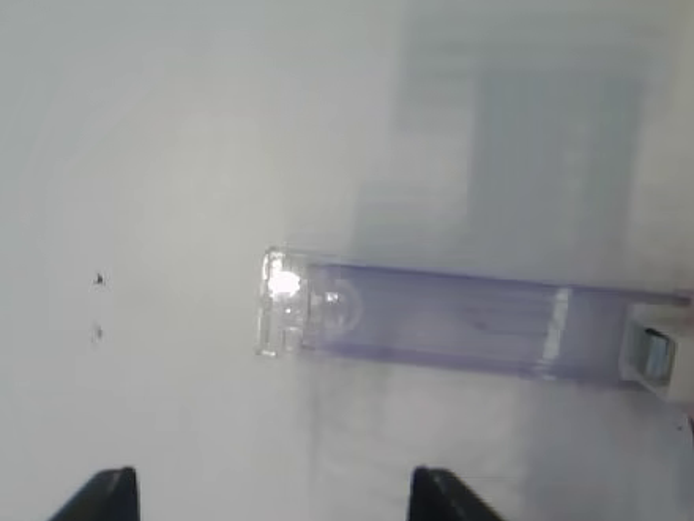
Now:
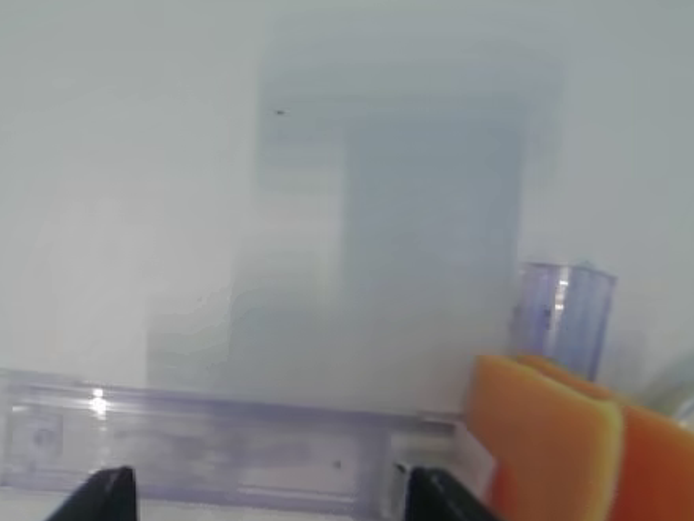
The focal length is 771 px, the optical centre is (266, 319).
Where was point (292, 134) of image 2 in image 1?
out of view
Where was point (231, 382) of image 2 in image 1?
out of view
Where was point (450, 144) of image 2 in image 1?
out of view
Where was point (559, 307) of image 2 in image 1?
out of view
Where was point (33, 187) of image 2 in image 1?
out of view
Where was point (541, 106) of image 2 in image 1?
out of view
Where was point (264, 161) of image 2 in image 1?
out of view
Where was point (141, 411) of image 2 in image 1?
out of view
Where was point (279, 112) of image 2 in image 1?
out of view
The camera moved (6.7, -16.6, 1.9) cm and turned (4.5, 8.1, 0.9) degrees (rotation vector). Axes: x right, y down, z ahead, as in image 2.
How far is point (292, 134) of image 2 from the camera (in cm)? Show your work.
Match in image 1: out of view, so can't triangulate
Depth by eye ≈ 22.6 cm
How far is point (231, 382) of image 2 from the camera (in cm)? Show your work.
Match in image 1: out of view, so can't triangulate
Depth by eye ≈ 23.9 cm
